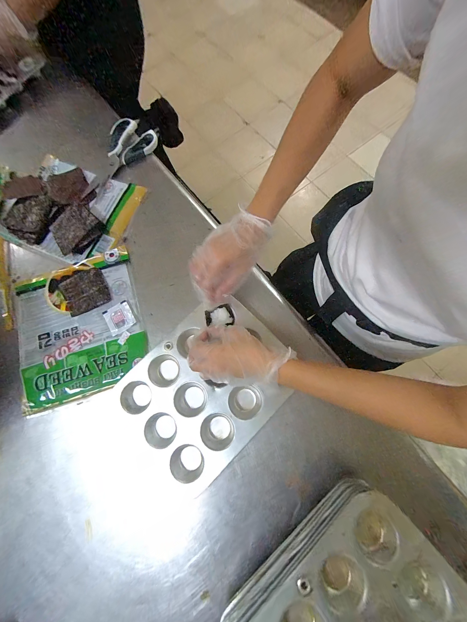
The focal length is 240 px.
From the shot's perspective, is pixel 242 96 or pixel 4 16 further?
pixel 242 96

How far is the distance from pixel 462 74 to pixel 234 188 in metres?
1.47

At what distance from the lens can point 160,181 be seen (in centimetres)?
46.1

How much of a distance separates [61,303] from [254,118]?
192.0 cm

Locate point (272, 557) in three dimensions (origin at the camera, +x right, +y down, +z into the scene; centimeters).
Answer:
(4.7, 29.8, 28.5)

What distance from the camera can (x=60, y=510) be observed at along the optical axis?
324 mm

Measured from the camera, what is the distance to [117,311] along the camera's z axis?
1.283 ft

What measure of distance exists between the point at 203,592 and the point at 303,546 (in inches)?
6.13

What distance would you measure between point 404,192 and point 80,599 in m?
0.57

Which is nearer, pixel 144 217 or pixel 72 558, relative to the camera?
pixel 72 558

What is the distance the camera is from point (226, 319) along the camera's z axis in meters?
0.38

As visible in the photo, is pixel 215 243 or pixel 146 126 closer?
pixel 215 243

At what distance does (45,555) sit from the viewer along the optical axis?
0.31 meters

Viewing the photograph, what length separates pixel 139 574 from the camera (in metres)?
0.31

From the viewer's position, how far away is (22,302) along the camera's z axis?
1.310ft

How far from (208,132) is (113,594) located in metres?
2.12

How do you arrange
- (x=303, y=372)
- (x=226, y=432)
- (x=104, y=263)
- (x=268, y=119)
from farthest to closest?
(x=268, y=119) → (x=104, y=263) → (x=226, y=432) → (x=303, y=372)

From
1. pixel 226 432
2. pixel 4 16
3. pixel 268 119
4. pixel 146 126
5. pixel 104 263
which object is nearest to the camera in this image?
pixel 226 432

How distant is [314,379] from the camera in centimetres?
26.5

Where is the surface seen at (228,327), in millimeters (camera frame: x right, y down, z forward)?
(-7, 23, 332)

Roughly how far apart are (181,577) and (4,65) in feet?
3.27

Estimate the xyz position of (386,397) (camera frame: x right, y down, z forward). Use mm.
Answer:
(155, 87, 238)

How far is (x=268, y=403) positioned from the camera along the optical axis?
334 millimetres
